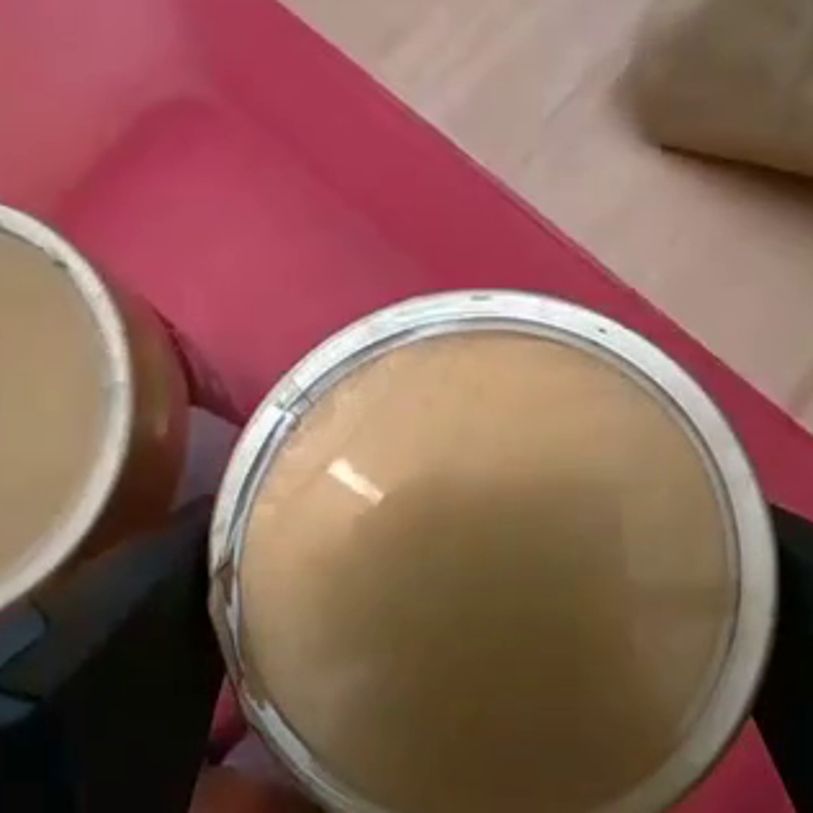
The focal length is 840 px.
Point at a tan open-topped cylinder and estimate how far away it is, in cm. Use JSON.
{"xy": [495, 538], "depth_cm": 8.3}
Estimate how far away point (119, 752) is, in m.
0.070
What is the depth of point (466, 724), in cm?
8.0
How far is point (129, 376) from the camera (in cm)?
10.8
